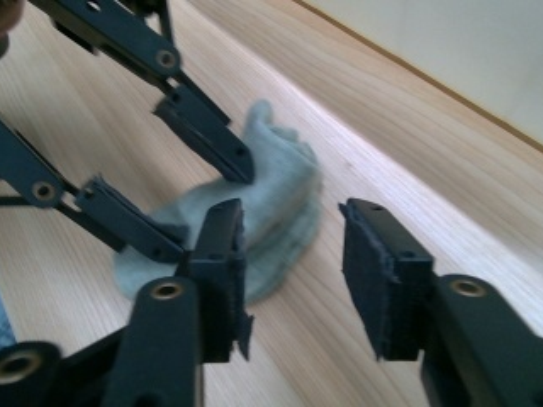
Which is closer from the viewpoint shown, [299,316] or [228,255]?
[228,255]

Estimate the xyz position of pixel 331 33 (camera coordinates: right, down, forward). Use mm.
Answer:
(33, -93, 202)

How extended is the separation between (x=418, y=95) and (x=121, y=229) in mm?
144

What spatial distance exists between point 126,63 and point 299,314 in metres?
0.108

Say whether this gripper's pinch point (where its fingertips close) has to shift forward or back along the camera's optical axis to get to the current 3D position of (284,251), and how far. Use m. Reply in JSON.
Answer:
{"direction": "forward", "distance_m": 0.034}

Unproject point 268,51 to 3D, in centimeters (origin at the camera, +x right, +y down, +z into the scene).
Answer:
(-0.2, -8.4, 20.4)

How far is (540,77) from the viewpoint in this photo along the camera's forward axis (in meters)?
0.129

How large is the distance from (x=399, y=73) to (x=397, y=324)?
0.479 ft

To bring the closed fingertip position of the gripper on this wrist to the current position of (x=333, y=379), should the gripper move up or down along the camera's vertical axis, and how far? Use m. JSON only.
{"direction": "down", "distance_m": 0.053}

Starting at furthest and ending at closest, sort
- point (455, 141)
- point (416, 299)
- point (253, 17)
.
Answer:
point (253, 17) → point (455, 141) → point (416, 299)

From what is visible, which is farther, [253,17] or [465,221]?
[253,17]

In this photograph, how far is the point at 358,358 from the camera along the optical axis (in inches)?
5.15

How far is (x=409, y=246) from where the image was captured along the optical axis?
73 mm

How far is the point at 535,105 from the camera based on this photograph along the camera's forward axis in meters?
0.139

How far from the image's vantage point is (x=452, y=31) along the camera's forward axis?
0.474 ft

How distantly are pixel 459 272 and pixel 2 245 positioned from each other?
8.19 inches

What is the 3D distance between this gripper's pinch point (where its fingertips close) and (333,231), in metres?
0.045

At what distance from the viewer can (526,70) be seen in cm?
13.1

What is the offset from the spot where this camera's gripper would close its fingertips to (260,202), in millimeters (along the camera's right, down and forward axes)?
(-10, -9, 11)

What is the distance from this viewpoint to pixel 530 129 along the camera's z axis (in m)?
0.149

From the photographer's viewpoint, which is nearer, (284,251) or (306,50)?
(284,251)

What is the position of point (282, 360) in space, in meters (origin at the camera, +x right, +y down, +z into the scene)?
(0.004, 0.058, 0.135)

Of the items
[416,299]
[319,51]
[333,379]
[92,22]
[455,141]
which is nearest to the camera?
[416,299]

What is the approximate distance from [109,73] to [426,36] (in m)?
0.175

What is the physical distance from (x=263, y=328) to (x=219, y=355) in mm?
71

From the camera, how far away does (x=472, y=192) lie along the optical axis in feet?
0.496

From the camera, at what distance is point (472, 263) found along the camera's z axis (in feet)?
0.456
